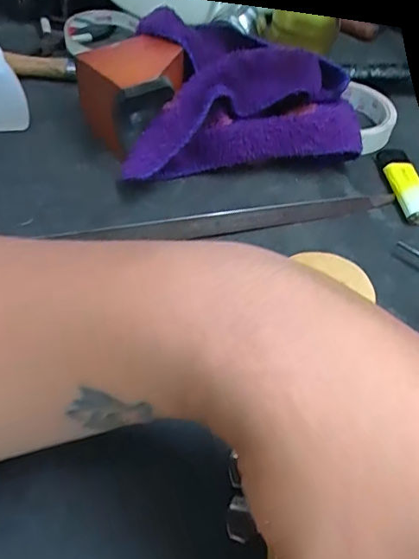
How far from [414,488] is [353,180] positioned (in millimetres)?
282

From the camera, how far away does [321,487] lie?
11.9cm

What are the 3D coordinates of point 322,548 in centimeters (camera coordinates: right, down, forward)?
(2.9, 6.9, 12.3)

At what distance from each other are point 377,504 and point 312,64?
33.3 centimetres

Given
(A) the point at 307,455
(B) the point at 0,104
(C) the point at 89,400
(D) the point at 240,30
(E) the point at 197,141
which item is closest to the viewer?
(A) the point at 307,455

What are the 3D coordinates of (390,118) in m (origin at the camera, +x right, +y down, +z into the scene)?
(0.148, -0.130, 0.393)

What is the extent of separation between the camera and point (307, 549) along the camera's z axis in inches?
4.89

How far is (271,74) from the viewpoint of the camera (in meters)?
0.362

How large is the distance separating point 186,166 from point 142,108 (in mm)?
51

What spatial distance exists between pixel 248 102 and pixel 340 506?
30.8 centimetres

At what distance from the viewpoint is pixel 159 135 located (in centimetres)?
34.2

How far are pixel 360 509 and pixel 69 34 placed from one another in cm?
49.4

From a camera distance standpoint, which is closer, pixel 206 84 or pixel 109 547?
pixel 109 547

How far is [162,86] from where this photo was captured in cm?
33.7

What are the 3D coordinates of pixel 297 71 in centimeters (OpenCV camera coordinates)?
(6.5, -15.3, 35.5)

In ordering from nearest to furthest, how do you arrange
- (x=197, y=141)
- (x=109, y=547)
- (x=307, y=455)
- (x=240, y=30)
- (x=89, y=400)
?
1. (x=307, y=455)
2. (x=89, y=400)
3. (x=109, y=547)
4. (x=197, y=141)
5. (x=240, y=30)

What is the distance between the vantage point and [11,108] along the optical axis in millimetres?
382

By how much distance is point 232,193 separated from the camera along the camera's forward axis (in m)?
0.345

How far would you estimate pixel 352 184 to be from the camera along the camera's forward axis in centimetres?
36.0

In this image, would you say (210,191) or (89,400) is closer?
(89,400)

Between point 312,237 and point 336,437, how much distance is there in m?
0.219

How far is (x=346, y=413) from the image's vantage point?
4.61 inches
